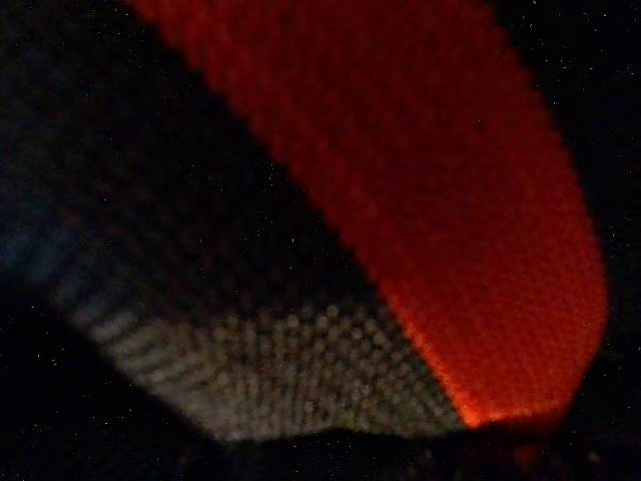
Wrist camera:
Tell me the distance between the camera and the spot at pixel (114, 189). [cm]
4.4
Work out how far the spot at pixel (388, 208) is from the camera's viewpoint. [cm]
6.2
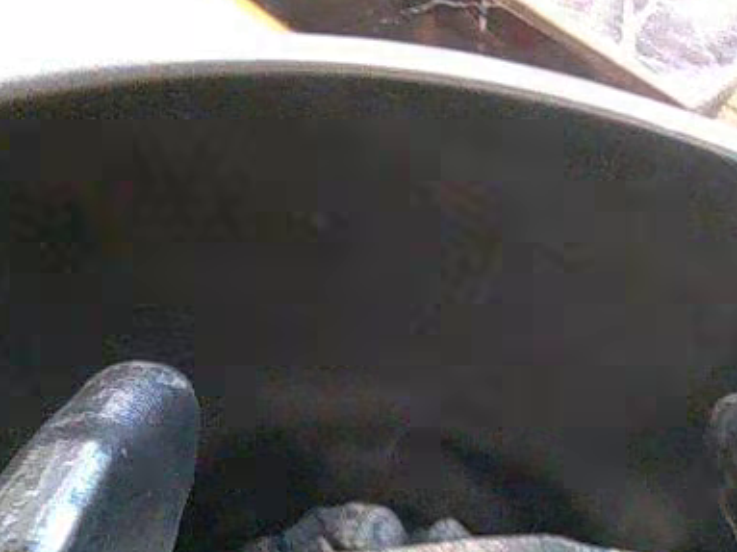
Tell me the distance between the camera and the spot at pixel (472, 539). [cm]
24.7
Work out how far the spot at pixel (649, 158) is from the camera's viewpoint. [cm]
16.2
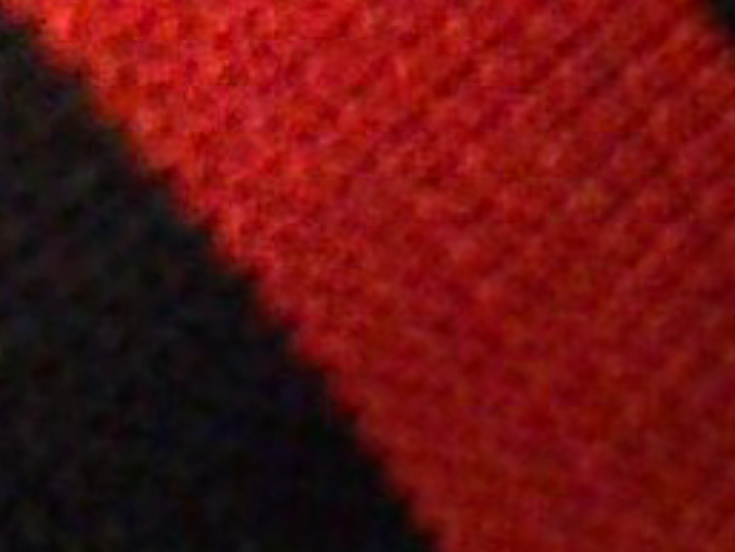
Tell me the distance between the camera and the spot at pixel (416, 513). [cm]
6.0
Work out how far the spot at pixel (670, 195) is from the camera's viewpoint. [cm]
6.1
